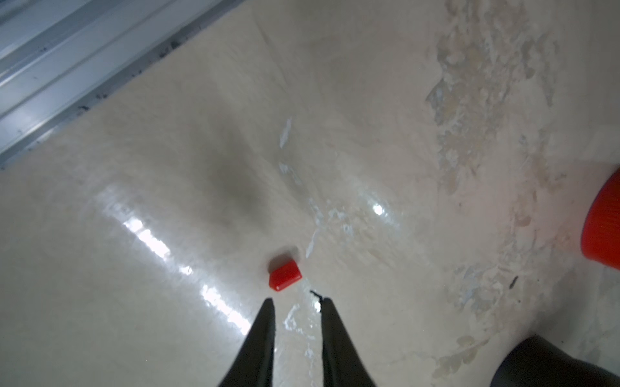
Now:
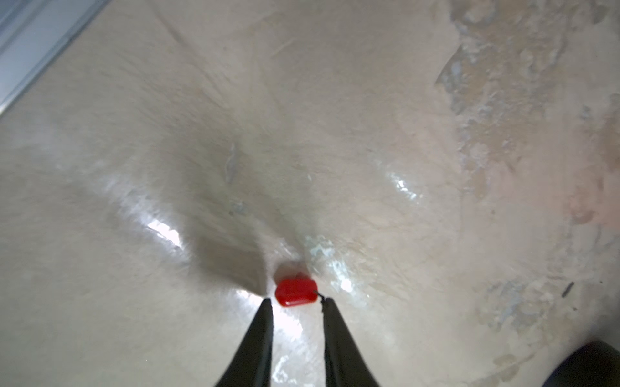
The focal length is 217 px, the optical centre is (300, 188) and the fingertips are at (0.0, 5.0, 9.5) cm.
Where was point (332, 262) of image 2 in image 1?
[343, 225]
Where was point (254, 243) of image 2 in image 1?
[290, 199]
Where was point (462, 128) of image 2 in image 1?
[441, 136]
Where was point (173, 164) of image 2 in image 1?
[246, 127]
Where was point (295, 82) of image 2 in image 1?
[335, 83]
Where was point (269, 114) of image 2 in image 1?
[315, 102]
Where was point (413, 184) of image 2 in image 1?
[405, 172]
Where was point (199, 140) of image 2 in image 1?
[266, 112]
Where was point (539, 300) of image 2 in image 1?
[492, 287]
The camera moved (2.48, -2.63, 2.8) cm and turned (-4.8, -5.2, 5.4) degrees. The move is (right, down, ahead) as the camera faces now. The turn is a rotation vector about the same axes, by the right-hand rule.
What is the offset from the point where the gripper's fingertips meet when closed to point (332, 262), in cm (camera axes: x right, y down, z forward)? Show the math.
Same point in image 1: (343, 225)
Lens distortion: small
With the camera's turn undone = (343, 225) rotated by (4.8, 5.2, -5.4) degrees = (366, 202)
Disparity in y = 202 - 262 = -60 px
Pixels from centre = 202 - 188 = 14 px
Depth = (focal length × move down - pixels from centre × move ahead) / disparity = (217 × (-2.63) - 14 × 2.8) / (-60) = (-570.71 - 39.2) / (-60) = -609.91 / (-60) = 10.2 cm
Right of the camera ≈ 1.5 cm
Down from the camera ≈ 3.3 cm
From the fingertips = (right, down, depth) - fingertips = (1.5, 3.3, 10.2) - (0.0, 5.0, 9.5) = (1.5, -1.7, 0.7) cm
Between the fingers? maybe
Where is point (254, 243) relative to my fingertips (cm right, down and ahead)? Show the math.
Same point in image 1: (290, 199)
Lens distortion: small
With the camera's turn undone = (290, 199) rotated by (4.8, 5.2, -5.4) degrees = (310, 181)
Disparity in y = 181 - 243 = -62 px
Pixels from centre = 181 - 188 = -7 px
Depth = (focal length × move down - pixels from centre × move ahead) / disparity = (217 × (-2.63) - (-7) × 2.8) / (-62) = (-570.71 - (-19.6)) / (-62) = -551.11 / (-62) = 8.9 cm
Right of the camera ≈ -1.9 cm
Down from the camera ≈ 2.1 cm
From the fingertips = (right, down, depth) - fingertips = (-1.9, 2.1, 8.9) - (0.0, 5.0, 9.5) = (-1.9, -2.9, -0.6) cm
Between the fingers? no
